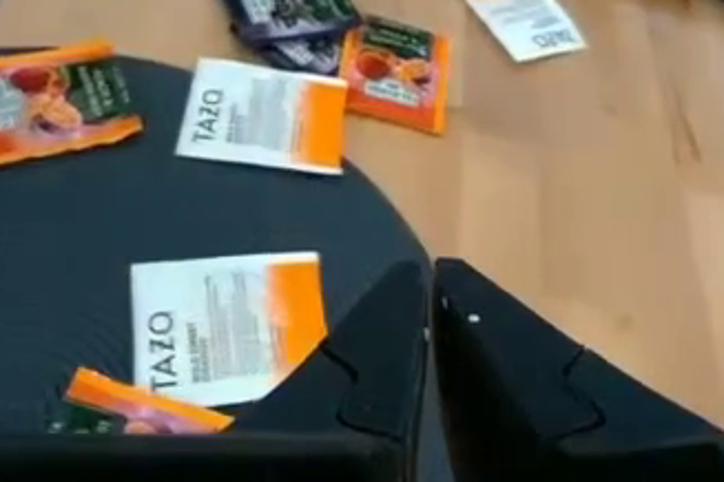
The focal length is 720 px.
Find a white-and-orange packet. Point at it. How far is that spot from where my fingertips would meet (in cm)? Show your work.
Where the fingertips would meet: at (431, 291), depth ≈ 11.0 cm
White-and-orange packet: at (224, 321), depth ≈ 31.0 cm
Ahead = object depth − fingertip depth = 31.0 − 11.0 = 20.0 cm
Right of the fingertips ≈ -7.1 cm
Down from the fingertips ≈ 4.8 cm
Distance = √(ahead² + right² + down²) = √(20.0² + (-7.1)² + 4.8²) = 21.8 cm
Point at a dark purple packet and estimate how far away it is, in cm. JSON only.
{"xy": [288, 5], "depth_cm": 42.9}
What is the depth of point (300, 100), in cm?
39.1
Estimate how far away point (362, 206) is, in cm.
36.5
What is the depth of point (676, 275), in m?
0.394
